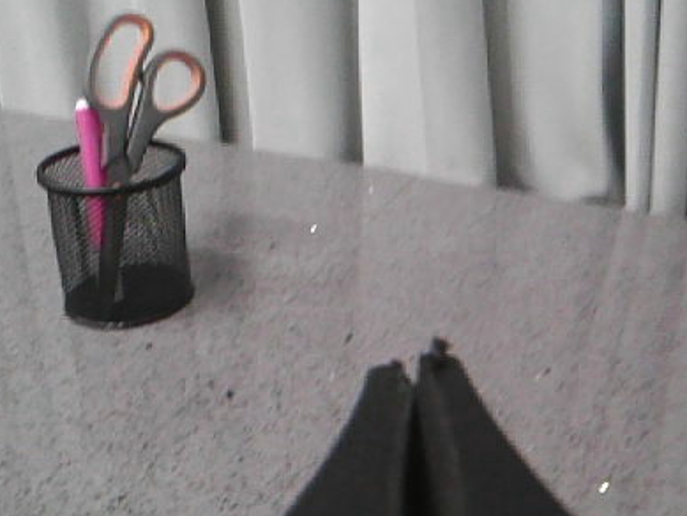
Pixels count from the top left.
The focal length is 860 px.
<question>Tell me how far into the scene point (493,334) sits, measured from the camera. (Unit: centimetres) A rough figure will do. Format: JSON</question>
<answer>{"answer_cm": 55}</answer>
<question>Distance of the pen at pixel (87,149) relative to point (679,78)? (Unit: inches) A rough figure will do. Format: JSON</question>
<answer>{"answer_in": 18}</answer>
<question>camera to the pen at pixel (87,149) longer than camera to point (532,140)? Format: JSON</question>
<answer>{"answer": false}</answer>
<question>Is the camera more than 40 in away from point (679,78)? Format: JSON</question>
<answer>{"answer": false}</answer>
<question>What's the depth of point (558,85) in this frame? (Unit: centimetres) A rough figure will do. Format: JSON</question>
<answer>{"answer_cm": 74}</answer>
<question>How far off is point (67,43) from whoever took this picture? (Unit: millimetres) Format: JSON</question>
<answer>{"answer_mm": 893}</answer>
